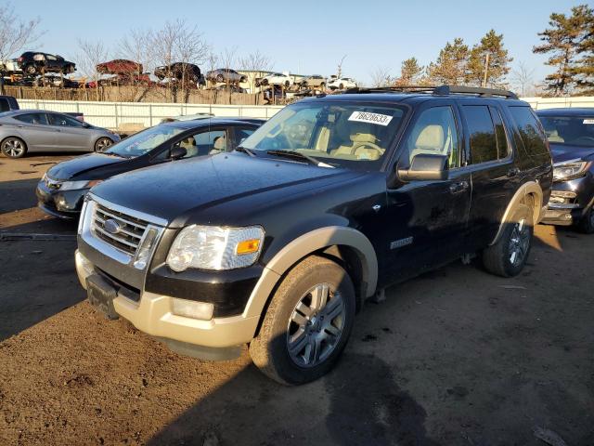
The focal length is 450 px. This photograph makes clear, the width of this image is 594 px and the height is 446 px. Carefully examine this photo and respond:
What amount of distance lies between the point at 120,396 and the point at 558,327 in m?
3.63

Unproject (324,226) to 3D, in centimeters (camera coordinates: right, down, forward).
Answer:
(17, 2, 286)

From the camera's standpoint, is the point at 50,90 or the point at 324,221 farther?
the point at 50,90

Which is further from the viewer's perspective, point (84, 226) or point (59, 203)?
point (59, 203)

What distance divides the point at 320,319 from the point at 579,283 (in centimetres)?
360

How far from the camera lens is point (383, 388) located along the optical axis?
3023 millimetres

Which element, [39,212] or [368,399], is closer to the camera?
[368,399]

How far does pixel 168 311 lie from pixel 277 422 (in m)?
0.92

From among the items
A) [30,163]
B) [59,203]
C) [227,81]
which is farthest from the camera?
[227,81]

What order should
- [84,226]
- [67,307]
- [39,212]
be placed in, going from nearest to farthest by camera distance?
[84,226] → [67,307] → [39,212]

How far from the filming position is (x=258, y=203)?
2678 mm

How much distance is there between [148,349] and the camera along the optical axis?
341 centimetres

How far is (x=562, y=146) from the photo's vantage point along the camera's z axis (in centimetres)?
748

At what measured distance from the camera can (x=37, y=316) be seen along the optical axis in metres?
3.84

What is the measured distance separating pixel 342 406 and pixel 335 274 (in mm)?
827

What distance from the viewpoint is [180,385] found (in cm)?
300

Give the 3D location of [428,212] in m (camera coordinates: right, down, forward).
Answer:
(1.07, -0.09, 3.68)

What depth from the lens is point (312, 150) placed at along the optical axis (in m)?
3.79

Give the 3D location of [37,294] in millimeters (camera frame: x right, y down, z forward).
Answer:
(-2452, 671, 4254)

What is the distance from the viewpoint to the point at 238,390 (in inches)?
116

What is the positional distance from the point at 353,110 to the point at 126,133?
20015 millimetres

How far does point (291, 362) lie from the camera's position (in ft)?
9.44

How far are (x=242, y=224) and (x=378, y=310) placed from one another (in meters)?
2.14
